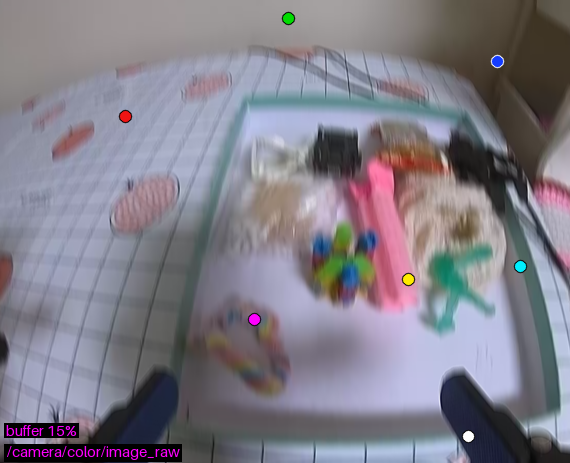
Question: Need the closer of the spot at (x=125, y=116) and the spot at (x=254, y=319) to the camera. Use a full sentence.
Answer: For the spot at (x=125, y=116) versus the spot at (x=254, y=319), closer to the camera is the spot at (x=254, y=319).

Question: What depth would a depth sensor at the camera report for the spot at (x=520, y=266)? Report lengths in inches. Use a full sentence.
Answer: Along the camera's viewing axis, the spot at (x=520, y=266) is 7.2 inches out.

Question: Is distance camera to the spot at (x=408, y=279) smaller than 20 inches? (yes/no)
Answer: Yes

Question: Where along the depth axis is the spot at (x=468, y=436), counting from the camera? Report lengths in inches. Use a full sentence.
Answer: The spot at (x=468, y=436) lies at roughly 2.7 inches from the camera.

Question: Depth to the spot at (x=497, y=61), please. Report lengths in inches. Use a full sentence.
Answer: The range from the camera to the spot at (x=497, y=61) is 15.7 inches.

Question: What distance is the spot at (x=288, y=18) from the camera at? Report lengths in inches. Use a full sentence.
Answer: The camera sees the spot at (x=288, y=18) at a depth of 16.5 inches.

